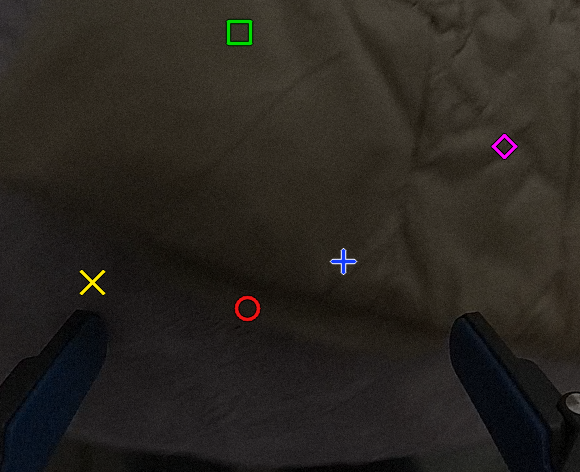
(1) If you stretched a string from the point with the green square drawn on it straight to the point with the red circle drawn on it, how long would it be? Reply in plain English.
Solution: My estimate is 7.3 cm.
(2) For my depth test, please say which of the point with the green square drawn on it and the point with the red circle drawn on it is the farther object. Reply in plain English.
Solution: The point with the red circle drawn on it is the more distant one.
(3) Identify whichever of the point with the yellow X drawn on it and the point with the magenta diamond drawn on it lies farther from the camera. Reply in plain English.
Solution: Farther: the point with the magenta diamond drawn on it
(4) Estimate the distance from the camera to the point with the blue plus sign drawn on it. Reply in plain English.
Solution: The depth is 10.8 cm.
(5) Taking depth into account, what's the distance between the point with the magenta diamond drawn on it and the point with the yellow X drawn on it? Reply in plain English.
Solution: Approximately 14.9 cm.
